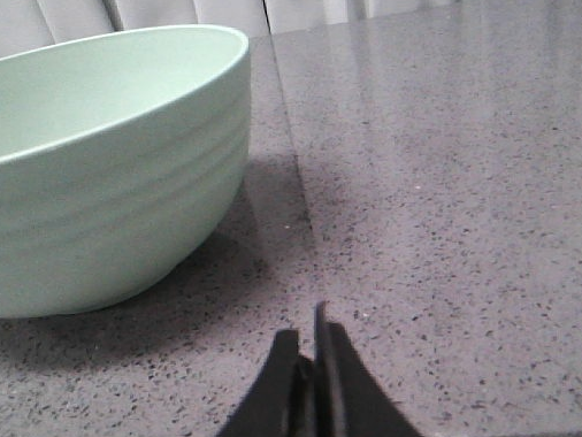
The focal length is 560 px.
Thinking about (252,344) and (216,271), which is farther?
(216,271)

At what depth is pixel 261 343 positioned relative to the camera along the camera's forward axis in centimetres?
22.8

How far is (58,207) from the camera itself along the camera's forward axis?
190mm

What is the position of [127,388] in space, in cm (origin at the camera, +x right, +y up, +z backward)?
(-6.3, -6.5, -22.1)

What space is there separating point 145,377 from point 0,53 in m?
0.708

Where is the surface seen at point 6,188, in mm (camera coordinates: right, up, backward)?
(-88, 9, -178)

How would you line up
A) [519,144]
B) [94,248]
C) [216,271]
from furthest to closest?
[519,144]
[216,271]
[94,248]

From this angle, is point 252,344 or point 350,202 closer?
point 252,344

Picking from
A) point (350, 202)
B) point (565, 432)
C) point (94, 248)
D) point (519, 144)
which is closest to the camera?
point (565, 432)

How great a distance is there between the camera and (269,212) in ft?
1.061

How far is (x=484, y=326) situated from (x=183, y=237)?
0.414 feet

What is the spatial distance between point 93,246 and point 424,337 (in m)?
0.128

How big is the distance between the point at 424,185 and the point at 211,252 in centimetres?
12.4

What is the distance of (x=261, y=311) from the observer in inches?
9.71

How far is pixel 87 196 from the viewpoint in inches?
7.59

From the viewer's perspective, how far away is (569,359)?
7.59 inches

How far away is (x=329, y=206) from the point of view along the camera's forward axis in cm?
31.7

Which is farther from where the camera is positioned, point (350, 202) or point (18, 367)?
point (350, 202)

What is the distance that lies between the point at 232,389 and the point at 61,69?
23.0 centimetres

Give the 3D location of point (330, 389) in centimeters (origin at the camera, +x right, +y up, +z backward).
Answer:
(0.6, -2.6, -8.8)

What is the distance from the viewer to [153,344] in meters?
0.241

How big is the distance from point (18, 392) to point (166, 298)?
7.0cm

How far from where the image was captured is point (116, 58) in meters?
0.337
